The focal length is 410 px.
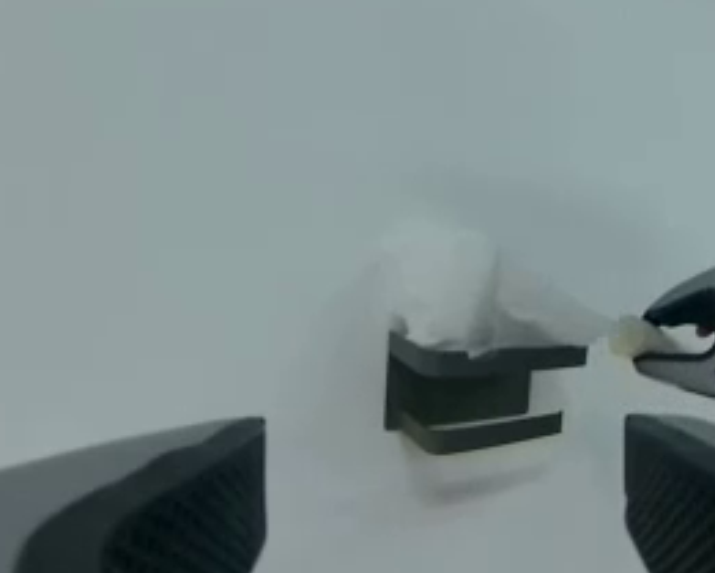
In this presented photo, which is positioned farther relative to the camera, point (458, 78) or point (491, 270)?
point (458, 78)

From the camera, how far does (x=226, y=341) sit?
0.353 meters

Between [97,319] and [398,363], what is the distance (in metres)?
0.262

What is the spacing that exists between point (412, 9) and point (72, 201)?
1.203 ft

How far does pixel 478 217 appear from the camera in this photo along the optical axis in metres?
0.400

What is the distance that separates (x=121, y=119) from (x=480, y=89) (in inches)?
13.67

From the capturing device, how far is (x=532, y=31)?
15.87 inches

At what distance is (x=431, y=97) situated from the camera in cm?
37.9

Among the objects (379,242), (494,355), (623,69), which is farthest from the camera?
(623,69)

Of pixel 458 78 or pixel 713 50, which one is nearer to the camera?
pixel 458 78

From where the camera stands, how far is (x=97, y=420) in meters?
0.332

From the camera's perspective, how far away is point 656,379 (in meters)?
0.268

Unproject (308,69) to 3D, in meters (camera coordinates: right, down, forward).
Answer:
(-0.051, -0.196, 0.349)

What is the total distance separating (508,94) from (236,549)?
455mm

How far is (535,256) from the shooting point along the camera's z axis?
42.0cm

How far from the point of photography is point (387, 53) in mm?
365

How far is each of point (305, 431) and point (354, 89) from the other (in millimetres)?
317

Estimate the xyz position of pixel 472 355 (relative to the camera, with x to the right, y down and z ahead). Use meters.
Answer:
(0.087, 0.055, 0.312)

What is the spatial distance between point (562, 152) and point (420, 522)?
440 millimetres

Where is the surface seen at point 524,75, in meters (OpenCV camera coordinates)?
(0.186, -0.241, 0.403)

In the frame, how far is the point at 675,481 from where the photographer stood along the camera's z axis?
0.058 metres

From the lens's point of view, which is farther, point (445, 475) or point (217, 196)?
point (445, 475)

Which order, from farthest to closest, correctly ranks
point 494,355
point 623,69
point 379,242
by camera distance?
1. point 623,69
2. point 379,242
3. point 494,355
